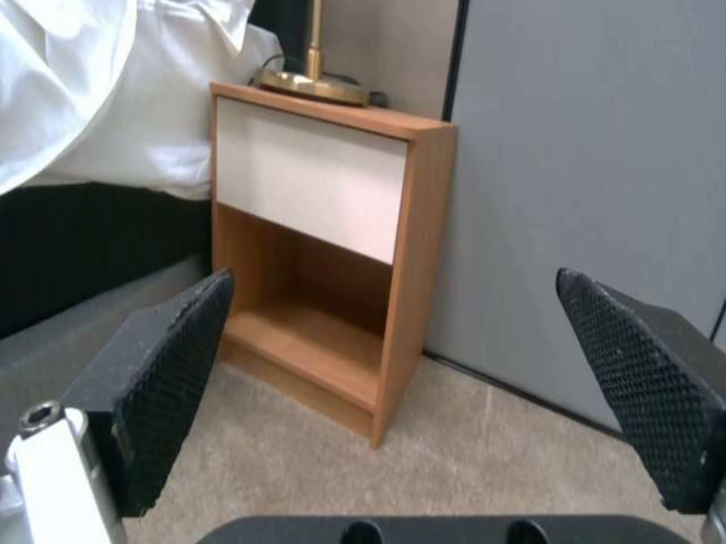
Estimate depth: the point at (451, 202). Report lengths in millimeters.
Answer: 858 mm
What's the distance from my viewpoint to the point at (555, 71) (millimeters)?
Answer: 735 mm
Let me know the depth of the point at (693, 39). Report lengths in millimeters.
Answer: 652 mm
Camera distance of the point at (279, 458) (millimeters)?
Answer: 619 mm
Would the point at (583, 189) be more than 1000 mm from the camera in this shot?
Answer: no
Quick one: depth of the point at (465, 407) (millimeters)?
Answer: 830 mm
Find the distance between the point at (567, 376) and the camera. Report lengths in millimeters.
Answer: 842 mm
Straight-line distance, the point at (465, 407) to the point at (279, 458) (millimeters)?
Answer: 427 mm
